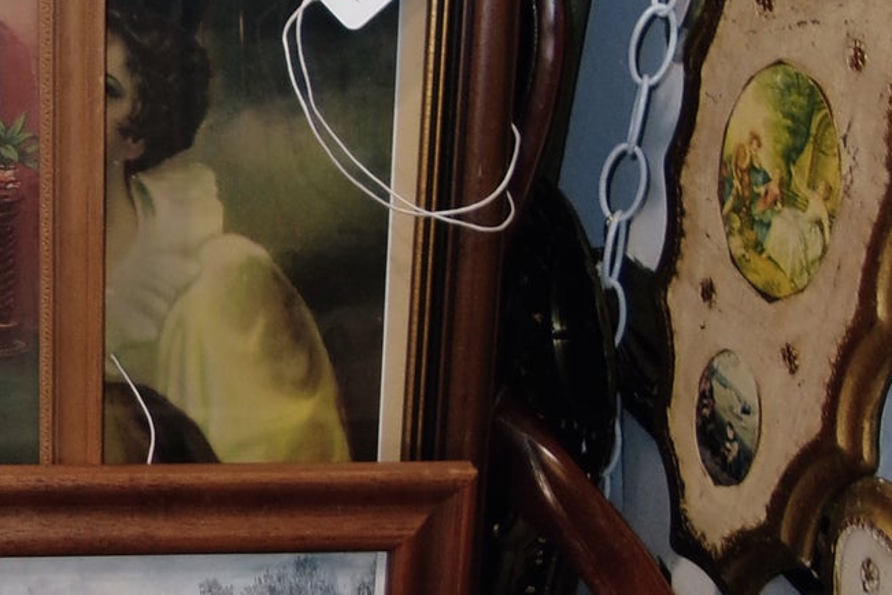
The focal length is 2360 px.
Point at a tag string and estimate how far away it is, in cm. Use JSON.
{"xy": [367, 172], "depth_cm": 87.2}
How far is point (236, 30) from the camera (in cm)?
86.0
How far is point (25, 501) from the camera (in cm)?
81.3
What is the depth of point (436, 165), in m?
0.867
